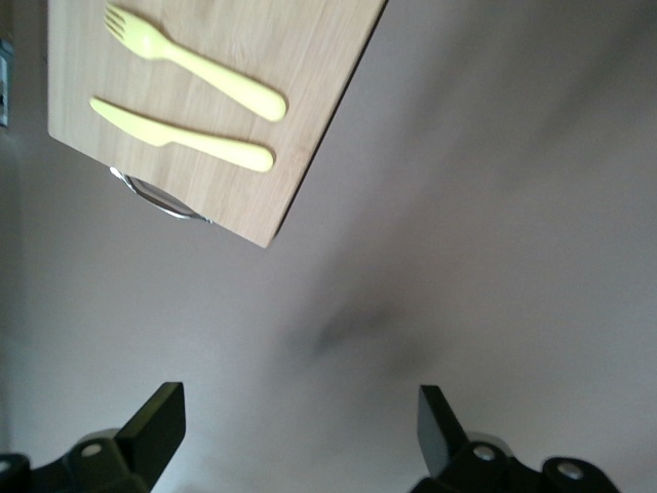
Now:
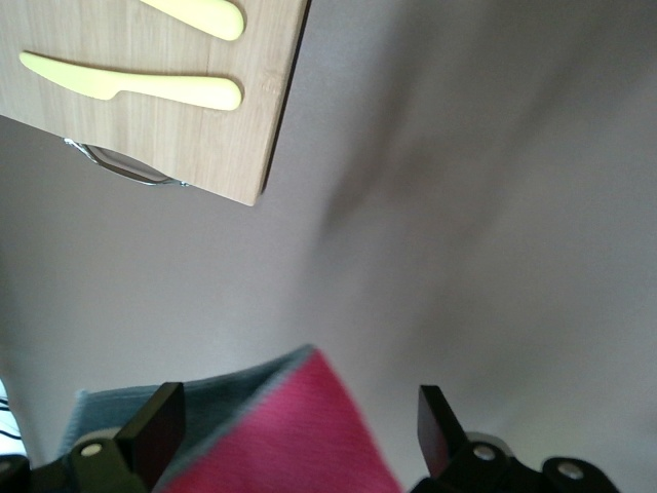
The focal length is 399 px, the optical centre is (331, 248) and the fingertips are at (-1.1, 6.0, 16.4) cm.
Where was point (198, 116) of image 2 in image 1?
[233, 171]
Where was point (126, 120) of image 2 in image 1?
[170, 164]
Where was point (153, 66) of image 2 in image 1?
[203, 127]
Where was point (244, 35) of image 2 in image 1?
[284, 118]
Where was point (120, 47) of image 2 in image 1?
[178, 109]
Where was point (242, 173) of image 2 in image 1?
[262, 220]
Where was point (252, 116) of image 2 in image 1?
[278, 178]
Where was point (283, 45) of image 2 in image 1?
[314, 130]
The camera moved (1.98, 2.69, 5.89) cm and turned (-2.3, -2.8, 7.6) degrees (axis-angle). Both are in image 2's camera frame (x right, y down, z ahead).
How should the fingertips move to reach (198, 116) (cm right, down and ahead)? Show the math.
In image 1: (233, 171)
Lens distortion: small
With the camera's turn undone = (233, 171) rotated by (2.3, 2.8, -7.6) degrees = (242, 168)
Disparity in y = 168 - 116 = 52 px
Pixels from centre = 168 - 248 = -80 px
Depth = (focal length * move down - pixels from centre * move ahead) / disparity = (399 * 2.69 - (-80) * 5.89) / 52 = (1073.31 - (-471.2)) / 52 = 1544.51 / 52 = 29.7 cm
Right of the camera = (x - centre x) * depth / focal length = (198 - 331) * 29.7 / 399 = -9.9 cm
Down from the camera = (y - centre y) * depth / focal length = (116 - 248) * 29.7 / 399 = -9.8 cm
From the fingertips = (right, down, depth) - fingertips = (-9.9, -9.8, 29.7) - (-1.1, 6.0, 16.4) = (-8.8, -15.8, 13.3) cm
Would closing now pinch that exact spot? no
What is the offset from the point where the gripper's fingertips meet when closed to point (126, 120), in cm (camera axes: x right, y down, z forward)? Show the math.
In image 1: (170, 164)
Lens distortion: small
With the camera's turn undone = (170, 164) rotated by (2.3, 2.8, -7.6) degrees = (180, 170)
Disparity in x = 180 - 126 = 54 px
Pixels from centre = 180 - 331 = -151 px
Depth = (focal length * move right - pixels from centre * move ahead) / disparity = (399 * 1.98 - (-151) * 5.89) / 54 = (790.02 - (-889.39)) / 54 = 1679.41 / 54 = 31.1 cm
Right of the camera ≈ -16.1 cm
Down from the camera ≈ -10.1 cm
From the fingertips = (right, down, depth) - fingertips = (-16.1, -10.1, 31.1) - (-1.1, 6.0, 16.4) = (-15.0, -16.1, 14.7) cm
Would closing now pinch that exact spot? no
